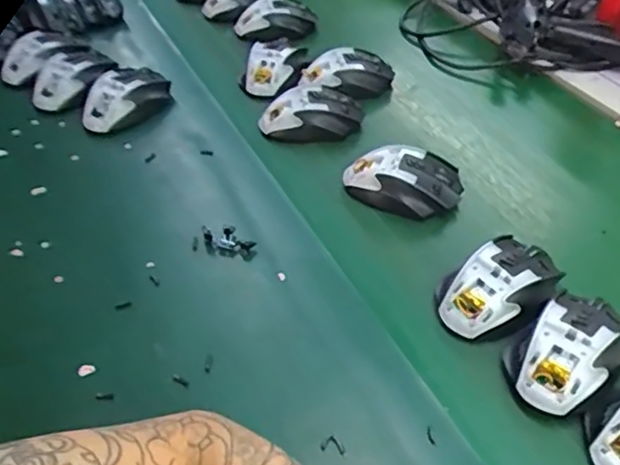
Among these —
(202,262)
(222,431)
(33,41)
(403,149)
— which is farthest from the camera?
(33,41)

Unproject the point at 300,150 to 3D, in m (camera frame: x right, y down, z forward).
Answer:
(-0.011, -0.095, 0.710)

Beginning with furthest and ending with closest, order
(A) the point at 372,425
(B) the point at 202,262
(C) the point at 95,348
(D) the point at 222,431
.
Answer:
(B) the point at 202,262
(C) the point at 95,348
(A) the point at 372,425
(D) the point at 222,431

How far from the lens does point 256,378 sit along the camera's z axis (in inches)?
18.80

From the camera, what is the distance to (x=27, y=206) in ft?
2.006

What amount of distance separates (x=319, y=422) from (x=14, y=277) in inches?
12.20

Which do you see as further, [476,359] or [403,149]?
[403,149]

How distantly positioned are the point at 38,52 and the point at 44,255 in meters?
0.354

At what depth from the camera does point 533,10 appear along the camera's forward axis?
31.39 inches

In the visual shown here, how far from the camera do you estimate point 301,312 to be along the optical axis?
1.730 ft

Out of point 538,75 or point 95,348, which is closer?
point 95,348

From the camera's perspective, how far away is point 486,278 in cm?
50.7

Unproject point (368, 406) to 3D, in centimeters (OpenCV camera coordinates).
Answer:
(4.3, 12.7, 45.2)

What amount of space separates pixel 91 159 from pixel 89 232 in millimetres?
122

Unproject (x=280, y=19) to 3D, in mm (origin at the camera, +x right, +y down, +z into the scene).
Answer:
(-41, -302, 869)

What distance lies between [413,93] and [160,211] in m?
0.358

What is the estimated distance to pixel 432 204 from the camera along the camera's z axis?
607 mm

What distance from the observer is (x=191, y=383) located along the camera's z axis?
1.531 ft

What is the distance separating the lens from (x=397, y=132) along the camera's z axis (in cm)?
70.7

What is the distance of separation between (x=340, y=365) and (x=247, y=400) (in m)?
0.078

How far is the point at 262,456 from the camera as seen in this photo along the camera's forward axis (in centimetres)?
34.9

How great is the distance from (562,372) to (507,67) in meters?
0.485
